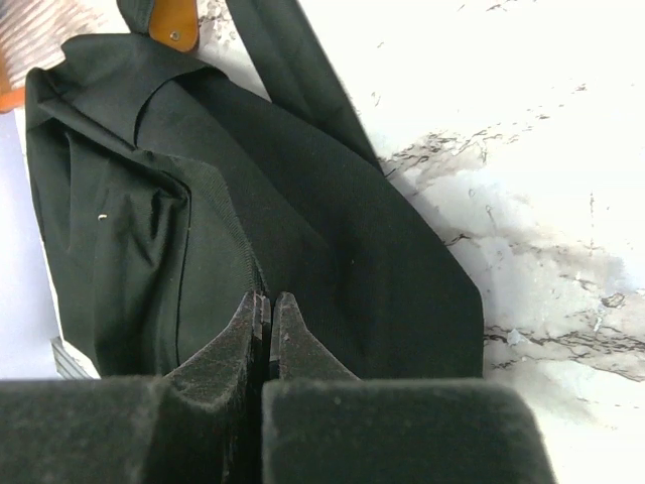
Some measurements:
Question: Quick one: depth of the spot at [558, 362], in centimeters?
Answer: Close to 19.7 cm.

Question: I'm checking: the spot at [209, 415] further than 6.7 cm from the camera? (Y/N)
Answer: N

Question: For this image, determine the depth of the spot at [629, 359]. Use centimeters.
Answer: 17.9 cm, roughly.

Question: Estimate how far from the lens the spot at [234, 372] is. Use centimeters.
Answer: I'd say 7.8 cm.

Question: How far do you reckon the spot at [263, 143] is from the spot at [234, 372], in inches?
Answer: Approximately 6.4 in.

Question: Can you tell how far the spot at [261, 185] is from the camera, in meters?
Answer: Maybe 0.194 m.

